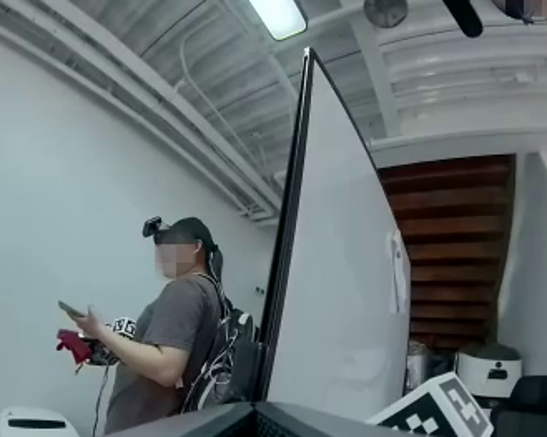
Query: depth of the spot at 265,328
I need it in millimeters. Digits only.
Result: 243
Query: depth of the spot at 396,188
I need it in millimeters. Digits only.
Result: 2117
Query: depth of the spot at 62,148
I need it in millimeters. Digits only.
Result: 1285
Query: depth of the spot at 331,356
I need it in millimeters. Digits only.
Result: 344
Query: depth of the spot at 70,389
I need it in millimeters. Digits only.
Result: 935
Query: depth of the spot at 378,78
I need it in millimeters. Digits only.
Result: 1419
